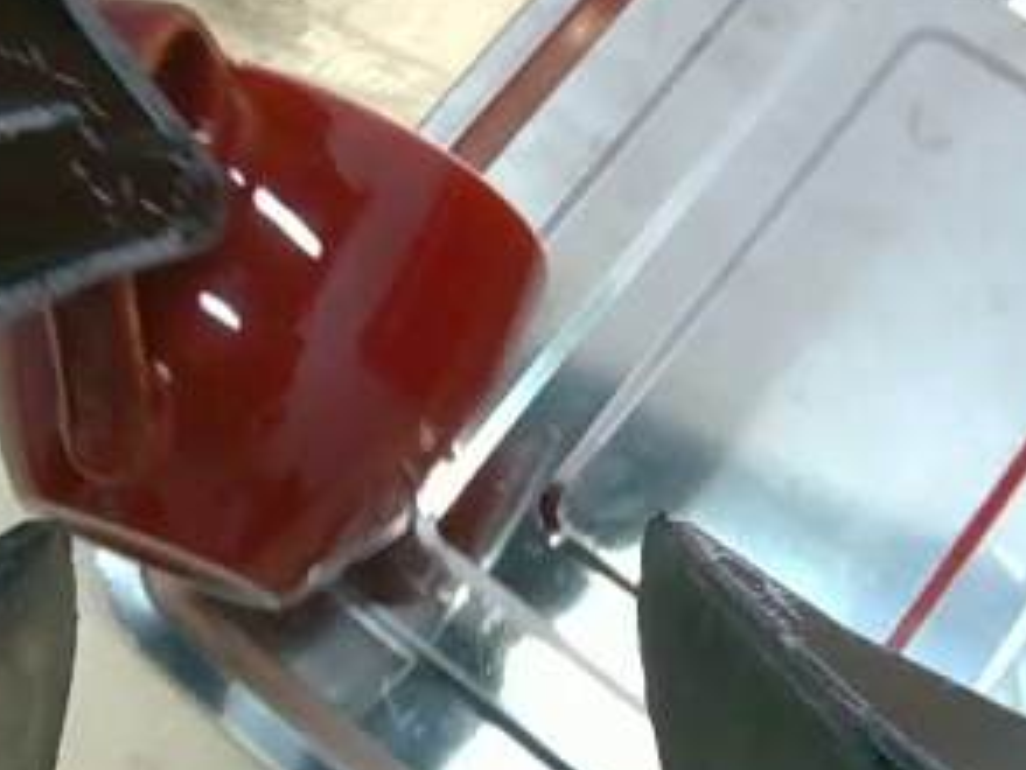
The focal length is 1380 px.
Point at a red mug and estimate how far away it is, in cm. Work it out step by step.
Pixel: (239, 411)
Opposite edges: (137, 554), (343, 98)
Size in the image = √((343 − 137)² + (554 − 98)²) = 500 px
True size ≈ 8.8 cm
Depth = focal length × true size ÷ size in the image = 1380 × 8.8 ÷ 500 = 24.3 cm
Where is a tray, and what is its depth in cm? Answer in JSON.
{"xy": [971, 148], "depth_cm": 36.0}
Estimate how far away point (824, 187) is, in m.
0.360
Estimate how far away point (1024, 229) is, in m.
0.352
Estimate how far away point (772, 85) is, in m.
0.371
